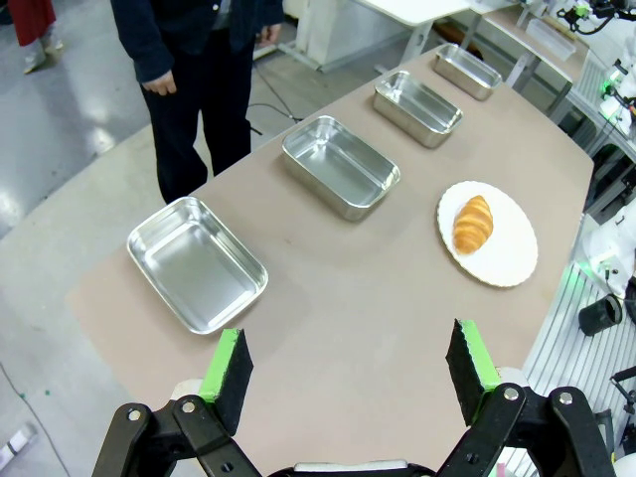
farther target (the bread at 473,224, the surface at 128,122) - the surface at 128,122
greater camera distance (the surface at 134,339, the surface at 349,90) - the surface at 349,90
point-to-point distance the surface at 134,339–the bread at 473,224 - 55.8 centimeters
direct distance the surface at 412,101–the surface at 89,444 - 151.4 centimeters
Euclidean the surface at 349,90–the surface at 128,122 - 133.6 centimeters
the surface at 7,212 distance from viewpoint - 134.7 centimeters
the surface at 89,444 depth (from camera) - 98.9 centimeters
